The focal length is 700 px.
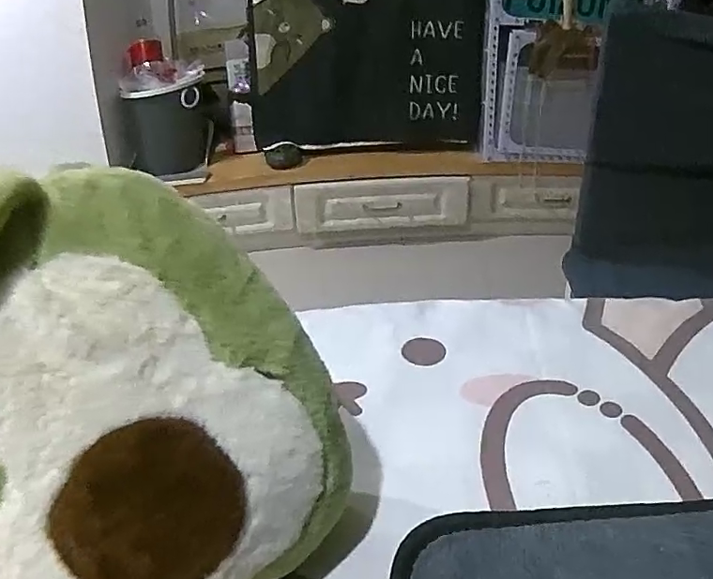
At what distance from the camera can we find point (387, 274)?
6.217 feet

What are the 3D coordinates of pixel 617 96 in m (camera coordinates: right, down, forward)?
(0.347, -0.290, 0.925)

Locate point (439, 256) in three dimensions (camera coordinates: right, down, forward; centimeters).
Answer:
(22.7, -9.4, 195.6)

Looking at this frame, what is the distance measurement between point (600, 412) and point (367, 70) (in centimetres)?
165.7

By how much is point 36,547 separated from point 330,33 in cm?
177.2

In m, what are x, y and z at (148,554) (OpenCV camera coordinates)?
(-0.071, 0.082, 0.213)

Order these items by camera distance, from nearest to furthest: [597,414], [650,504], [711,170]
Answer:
[650,504], [597,414], [711,170]

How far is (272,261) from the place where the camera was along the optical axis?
199.4 cm

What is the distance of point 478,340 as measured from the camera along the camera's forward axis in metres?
0.39

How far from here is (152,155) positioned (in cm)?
194.6

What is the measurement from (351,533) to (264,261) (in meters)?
1.73

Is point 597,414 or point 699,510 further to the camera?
point 597,414

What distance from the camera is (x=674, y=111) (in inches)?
36.94

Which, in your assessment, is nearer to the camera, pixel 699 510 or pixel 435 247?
pixel 699 510

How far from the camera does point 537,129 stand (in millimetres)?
1847

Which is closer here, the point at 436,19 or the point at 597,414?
the point at 597,414

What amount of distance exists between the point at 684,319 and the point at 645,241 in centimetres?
72.1

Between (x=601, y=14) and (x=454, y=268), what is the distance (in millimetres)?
798

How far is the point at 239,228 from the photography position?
2.00m

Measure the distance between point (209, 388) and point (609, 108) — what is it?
85.9cm

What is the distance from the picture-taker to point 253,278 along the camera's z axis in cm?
26.5

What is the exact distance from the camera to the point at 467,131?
1.93 metres

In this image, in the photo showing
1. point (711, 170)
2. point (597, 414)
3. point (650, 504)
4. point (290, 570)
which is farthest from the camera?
point (711, 170)
